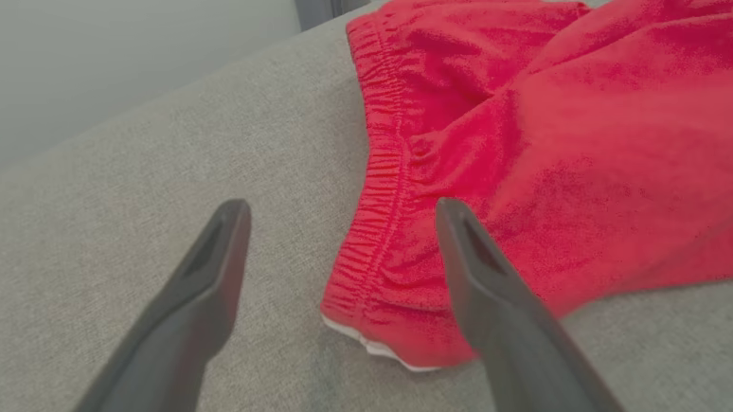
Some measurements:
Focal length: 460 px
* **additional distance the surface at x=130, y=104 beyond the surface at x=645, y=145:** 15.4 inches.
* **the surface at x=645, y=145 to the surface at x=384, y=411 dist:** 5.0 inches.
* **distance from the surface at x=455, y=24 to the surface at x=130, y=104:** 18.7 inches.
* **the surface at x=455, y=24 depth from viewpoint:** 8.1 inches.
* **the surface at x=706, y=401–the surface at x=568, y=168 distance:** 3.7 inches.
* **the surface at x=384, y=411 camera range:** 6.5 inches.
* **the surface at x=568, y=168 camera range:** 6.0 inches.
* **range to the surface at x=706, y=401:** 6.4 inches.
